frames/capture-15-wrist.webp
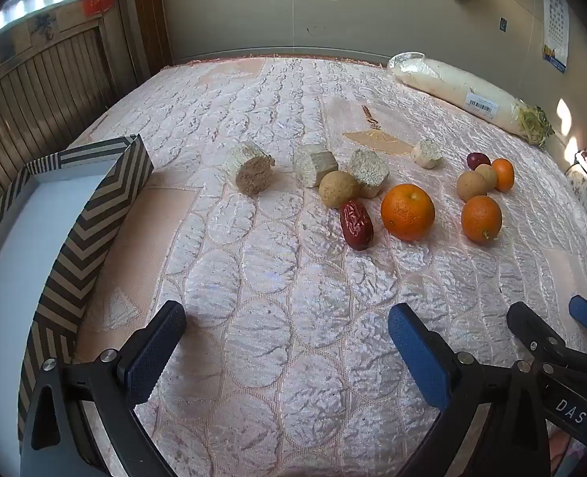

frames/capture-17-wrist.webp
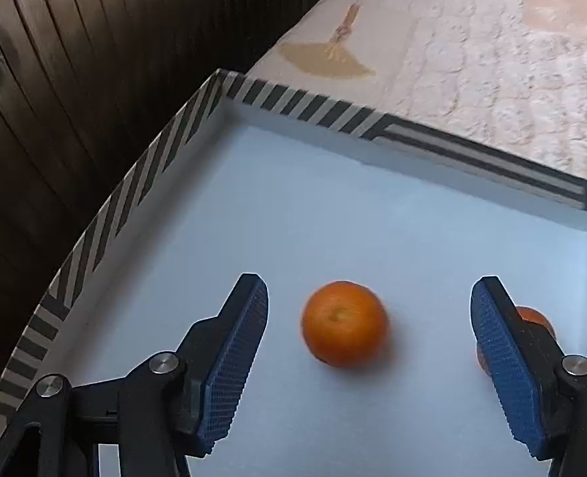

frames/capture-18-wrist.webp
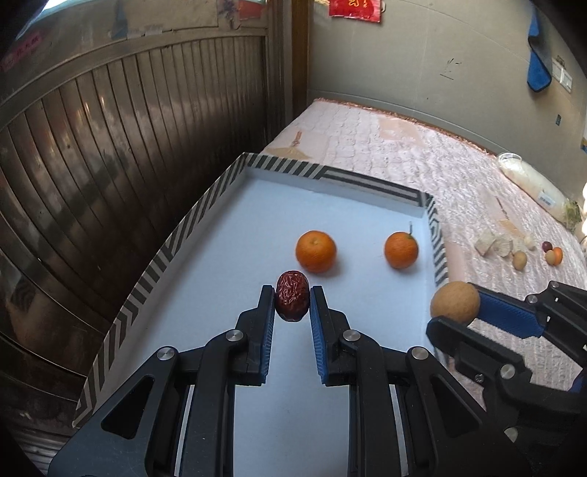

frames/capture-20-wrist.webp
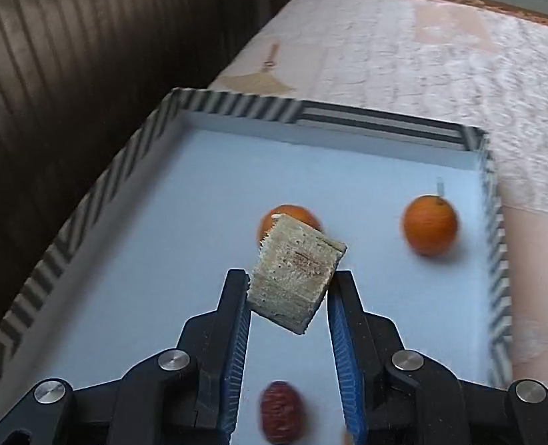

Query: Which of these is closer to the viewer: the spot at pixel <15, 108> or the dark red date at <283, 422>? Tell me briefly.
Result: It's the dark red date at <283, 422>.
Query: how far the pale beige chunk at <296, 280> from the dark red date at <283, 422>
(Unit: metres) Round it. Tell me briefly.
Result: About 0.08 m, straight-line.
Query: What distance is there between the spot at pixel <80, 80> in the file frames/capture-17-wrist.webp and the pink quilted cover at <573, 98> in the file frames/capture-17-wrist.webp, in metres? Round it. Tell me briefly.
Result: Around 0.37 m.
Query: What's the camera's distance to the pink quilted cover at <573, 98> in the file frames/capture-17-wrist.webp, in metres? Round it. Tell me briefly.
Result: The pink quilted cover at <573, 98> in the file frames/capture-17-wrist.webp sits about 0.24 m away.
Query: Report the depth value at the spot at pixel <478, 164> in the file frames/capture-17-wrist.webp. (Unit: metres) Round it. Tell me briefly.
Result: Maybe 0.19 m.
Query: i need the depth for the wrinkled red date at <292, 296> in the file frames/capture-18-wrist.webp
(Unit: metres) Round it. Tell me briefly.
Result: I'd say 0.12 m.
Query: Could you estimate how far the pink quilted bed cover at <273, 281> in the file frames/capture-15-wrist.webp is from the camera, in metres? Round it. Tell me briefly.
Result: Roughly 0.12 m from the viewpoint.
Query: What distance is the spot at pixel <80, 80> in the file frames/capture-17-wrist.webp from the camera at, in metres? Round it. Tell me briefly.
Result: Around 0.27 m.
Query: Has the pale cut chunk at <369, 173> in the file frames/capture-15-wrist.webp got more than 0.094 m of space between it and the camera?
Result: yes
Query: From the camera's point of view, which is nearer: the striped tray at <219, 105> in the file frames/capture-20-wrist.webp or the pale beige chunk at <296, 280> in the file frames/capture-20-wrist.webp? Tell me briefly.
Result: The pale beige chunk, I think.
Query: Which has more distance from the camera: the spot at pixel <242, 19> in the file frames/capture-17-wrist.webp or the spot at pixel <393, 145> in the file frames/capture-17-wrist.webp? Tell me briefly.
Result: That would be the spot at pixel <242, 19> in the file frames/capture-17-wrist.webp.
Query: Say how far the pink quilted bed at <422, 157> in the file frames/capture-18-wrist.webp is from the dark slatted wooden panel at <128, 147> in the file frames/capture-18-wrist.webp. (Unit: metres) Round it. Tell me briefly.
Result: It's about 0.46 m.
